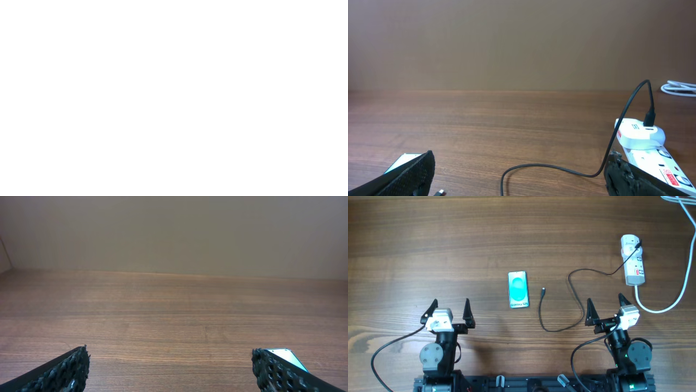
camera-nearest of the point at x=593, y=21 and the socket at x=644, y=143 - The socket at x=644, y=143
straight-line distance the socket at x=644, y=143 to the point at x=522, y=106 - 320 millimeters
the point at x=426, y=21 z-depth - 603 millimeters
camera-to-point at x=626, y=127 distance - 318 millimeters
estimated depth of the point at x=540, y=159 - 342 millimeters
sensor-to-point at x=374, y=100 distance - 679 millimeters
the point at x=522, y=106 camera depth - 539 millimeters
